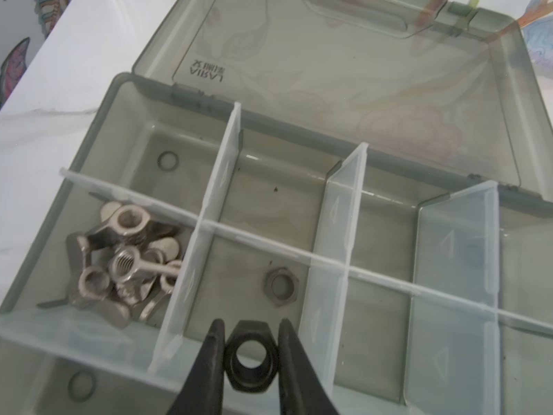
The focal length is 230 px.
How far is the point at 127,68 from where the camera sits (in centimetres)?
18.2

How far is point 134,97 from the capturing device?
14.1 cm

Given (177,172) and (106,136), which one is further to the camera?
(177,172)

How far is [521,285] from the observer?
0.599 feet

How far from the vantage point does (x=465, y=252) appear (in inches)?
5.68

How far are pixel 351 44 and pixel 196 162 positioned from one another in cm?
17.6

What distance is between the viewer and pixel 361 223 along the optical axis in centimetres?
18.1

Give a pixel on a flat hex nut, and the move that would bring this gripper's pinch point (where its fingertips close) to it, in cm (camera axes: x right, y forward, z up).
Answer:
(281, 286), offset (1.3, 6.8, -0.2)

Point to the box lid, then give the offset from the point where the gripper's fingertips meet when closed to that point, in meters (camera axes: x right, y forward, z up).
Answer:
(373,65), offset (0.097, 0.123, 0.169)

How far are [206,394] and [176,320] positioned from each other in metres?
0.061

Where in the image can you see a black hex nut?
(250, 355)

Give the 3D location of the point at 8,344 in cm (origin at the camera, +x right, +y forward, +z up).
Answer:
(-12.7, 9.9, -6.1)

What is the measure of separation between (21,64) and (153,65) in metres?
0.187

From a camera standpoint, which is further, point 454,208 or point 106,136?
point 454,208

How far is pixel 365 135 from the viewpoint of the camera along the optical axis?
0.198 metres

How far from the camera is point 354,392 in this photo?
0.155 metres

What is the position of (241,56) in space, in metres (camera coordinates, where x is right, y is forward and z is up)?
(-0.030, 0.188, 0.117)

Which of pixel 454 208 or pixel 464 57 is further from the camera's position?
pixel 464 57

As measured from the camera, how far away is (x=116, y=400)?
0.432 ft

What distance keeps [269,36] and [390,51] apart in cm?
11.4
